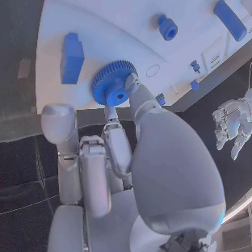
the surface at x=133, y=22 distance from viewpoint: 74 mm
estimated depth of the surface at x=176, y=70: 176 mm
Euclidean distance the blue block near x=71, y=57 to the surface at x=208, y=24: 156 mm
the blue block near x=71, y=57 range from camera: 57 mm
